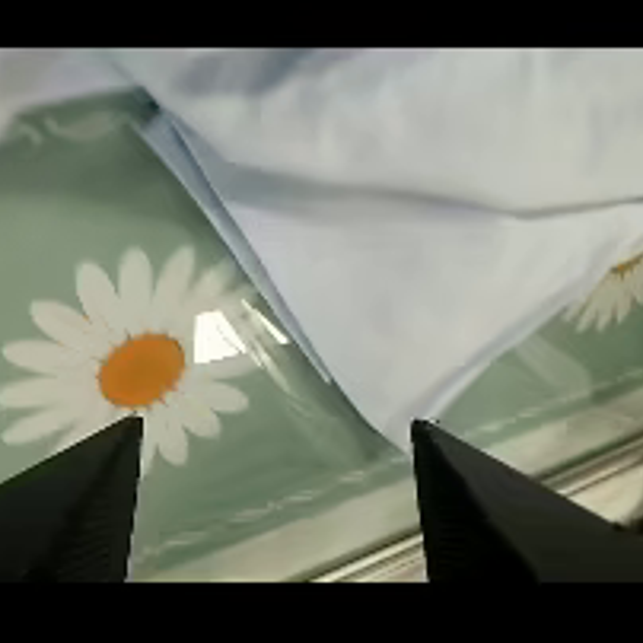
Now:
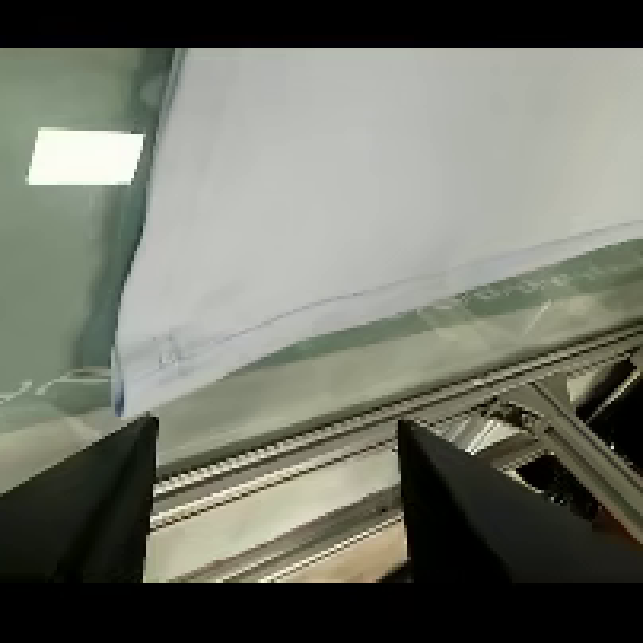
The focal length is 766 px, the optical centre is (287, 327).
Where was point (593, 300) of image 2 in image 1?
[564, 428]
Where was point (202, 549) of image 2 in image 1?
out of view
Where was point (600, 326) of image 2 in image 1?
[599, 442]
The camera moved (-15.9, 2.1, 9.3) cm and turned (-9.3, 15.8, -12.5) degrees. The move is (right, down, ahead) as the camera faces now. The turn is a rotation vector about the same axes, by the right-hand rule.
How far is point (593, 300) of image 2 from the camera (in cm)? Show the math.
Same point in image 1: (564, 428)
Lens distortion: small
Without the rotation = (564, 428) rotated by (9.3, -15.8, 12.5) degrees = (328, 333)
Parallax in x = 328 - 593 = -265 px
Pixels from centre = 328 - 287 = 41 px
Depth = (focal length * move right - pixels from centre * move ahead) / parallax = (766 * (-15.9) - 41 * 9.3) / (-265) = (-12179.4 - 381.3) / (-265) = -12560.7 / (-265) = 47.4 cm
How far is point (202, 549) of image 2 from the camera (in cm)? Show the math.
Same point in image 1: out of view, so can't triangulate
Depth by eye ≈ 38.5 cm
